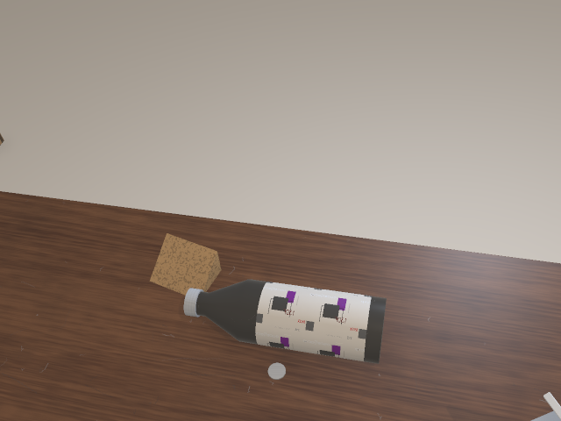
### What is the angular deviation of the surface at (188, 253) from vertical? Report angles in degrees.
54°

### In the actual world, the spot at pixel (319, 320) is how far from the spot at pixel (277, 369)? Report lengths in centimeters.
8 centimeters

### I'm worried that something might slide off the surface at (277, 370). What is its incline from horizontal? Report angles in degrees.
0°

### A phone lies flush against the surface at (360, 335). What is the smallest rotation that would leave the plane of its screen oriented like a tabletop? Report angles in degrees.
46°

